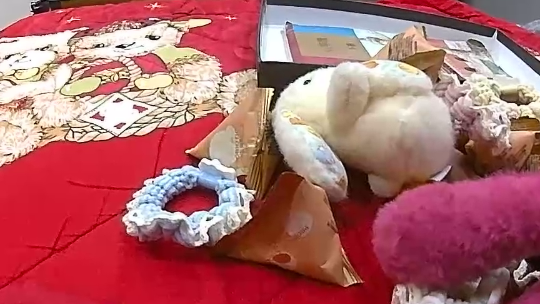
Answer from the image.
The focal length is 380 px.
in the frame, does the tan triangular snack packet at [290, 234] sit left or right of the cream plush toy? left
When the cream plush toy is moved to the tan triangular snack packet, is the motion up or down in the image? down
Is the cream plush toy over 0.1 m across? no
